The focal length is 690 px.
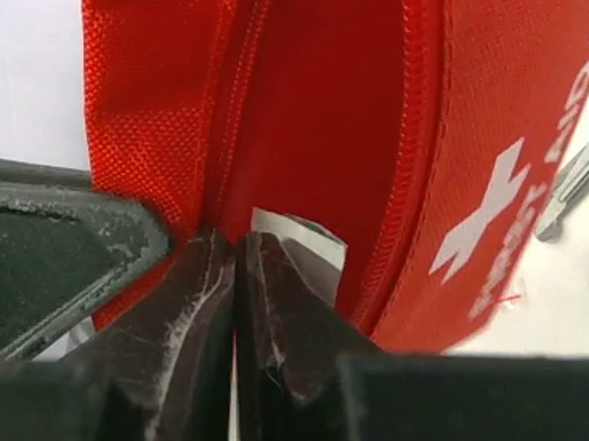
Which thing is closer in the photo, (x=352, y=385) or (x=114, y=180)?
(x=352, y=385)

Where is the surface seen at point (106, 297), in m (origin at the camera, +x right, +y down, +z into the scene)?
(-0.038, 0.015, 0.139)

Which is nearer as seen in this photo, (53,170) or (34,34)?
(53,170)

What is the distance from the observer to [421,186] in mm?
128

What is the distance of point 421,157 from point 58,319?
0.079 meters

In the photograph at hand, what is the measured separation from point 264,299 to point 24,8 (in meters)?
0.532

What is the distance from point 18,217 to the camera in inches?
5.34

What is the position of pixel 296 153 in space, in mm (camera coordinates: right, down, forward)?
(0, -14, 141)

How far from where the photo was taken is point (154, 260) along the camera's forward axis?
138 mm

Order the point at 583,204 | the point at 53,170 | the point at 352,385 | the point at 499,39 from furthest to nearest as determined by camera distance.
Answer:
the point at 583,204, the point at 53,170, the point at 499,39, the point at 352,385

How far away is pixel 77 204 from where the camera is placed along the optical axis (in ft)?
0.442

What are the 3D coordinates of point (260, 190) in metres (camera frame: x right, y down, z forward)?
(-0.007, -0.006, 0.142)

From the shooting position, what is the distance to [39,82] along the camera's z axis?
0.578m

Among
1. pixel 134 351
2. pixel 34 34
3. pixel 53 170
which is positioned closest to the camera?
pixel 134 351

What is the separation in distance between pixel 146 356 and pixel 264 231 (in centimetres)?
6.3

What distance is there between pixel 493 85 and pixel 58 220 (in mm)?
88

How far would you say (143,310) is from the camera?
9.9 cm

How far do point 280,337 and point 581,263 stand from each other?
8.83 inches

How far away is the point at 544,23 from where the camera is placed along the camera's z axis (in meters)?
0.134

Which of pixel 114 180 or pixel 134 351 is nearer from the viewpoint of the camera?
pixel 134 351

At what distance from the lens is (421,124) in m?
0.119

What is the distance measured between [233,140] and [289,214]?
2.2 centimetres

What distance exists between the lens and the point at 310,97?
13.6 centimetres
